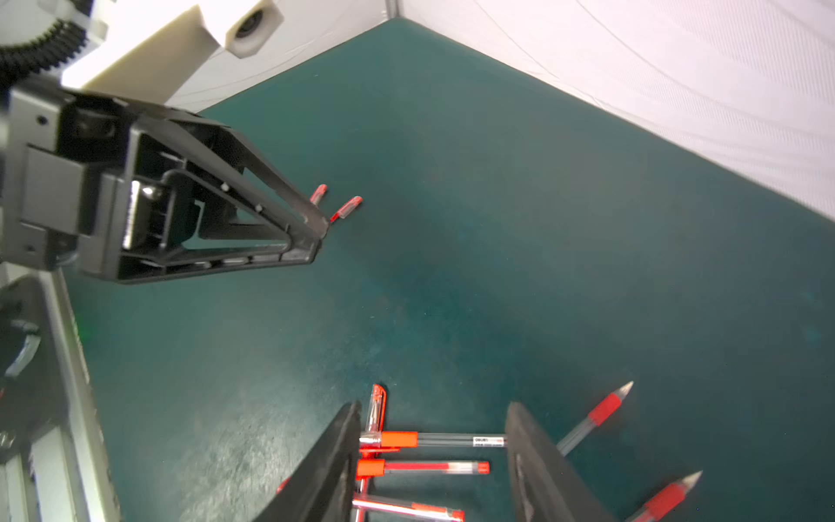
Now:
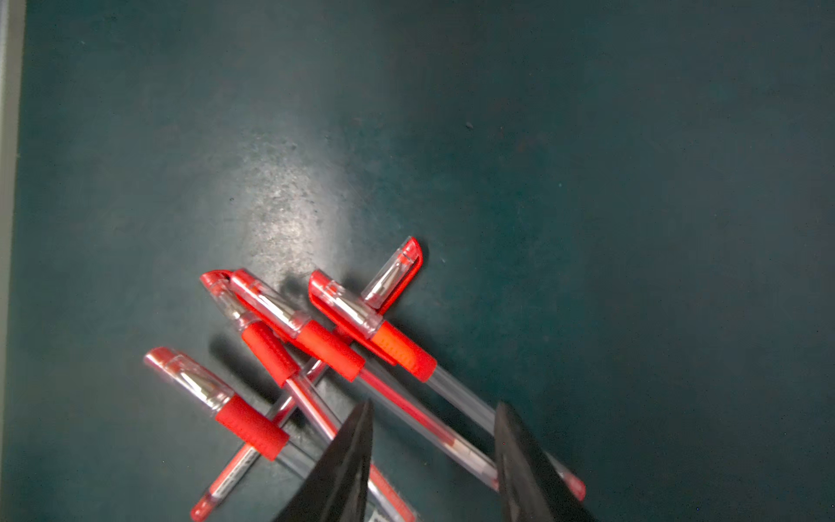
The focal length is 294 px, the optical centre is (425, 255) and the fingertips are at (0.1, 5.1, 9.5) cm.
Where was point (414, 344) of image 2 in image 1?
[402, 432]
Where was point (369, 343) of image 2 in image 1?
[381, 448]
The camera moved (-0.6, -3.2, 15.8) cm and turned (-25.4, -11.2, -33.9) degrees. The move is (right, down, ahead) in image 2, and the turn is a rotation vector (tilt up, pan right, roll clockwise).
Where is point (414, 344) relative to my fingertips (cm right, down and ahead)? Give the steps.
Same point in image 1: (402, 432)
Lens distortion: small, but non-square pixels can throw off triangulation
Depth by eye ≈ 13.6 cm
Right of the camera ≈ -0.5 cm
Down from the camera ≈ 3.8 cm
Offset = (right, down, depth) - fingertips = (-0.5, 3.8, 13.6) - (0.1, 5.1, 9.5) = (-0.6, -1.3, 4.1) cm
Between the fingers? no
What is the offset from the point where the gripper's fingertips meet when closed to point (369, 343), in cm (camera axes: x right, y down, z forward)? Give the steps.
Same point in image 1: (381, 448)
Lens distortion: small, but non-square pixels can throw off triangulation
Depth by eye ≈ 13.5 cm
Right of the camera ≈ -2.6 cm
Down from the camera ≈ 3.8 cm
Offset = (right, down, depth) - fingertips = (-2.6, 3.8, 13.5) - (0.1, 5.1, 9.5) = (-2.7, -1.3, 4.0) cm
Between the fingers? no
